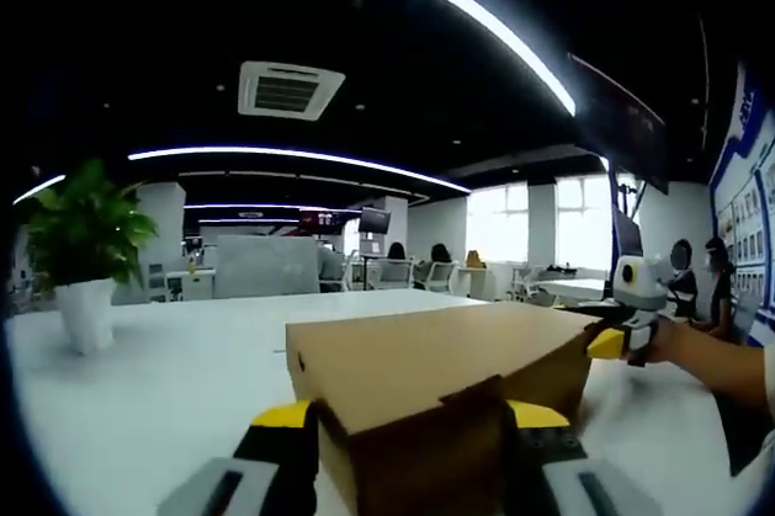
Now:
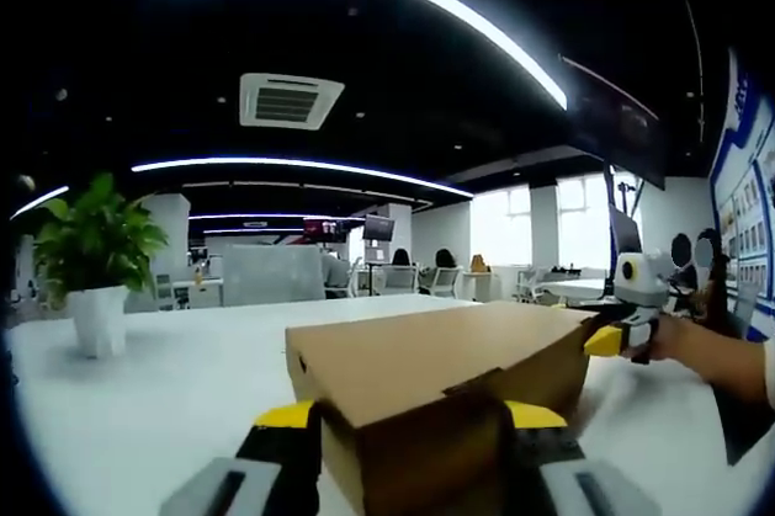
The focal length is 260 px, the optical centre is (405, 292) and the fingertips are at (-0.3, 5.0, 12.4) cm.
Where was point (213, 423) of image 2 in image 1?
[208, 421]
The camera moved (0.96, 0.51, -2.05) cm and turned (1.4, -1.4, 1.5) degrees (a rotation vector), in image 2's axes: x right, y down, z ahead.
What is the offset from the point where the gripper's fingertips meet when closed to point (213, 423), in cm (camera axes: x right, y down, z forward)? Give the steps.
Match in image 1: (208, 421)
Lens distortion: too large to triangulate
Depth ≈ 17.8 cm
Right of the camera ≈ -18.9 cm
Down from the camera ≈ 12.8 cm
From the fingertips = (right, down, depth) − fingertips = (-18.9, 12.8, 17.8) − (-0.3, 5.0, 12.4) = (-18.6, 7.8, 5.4) cm
Between the fingers? no
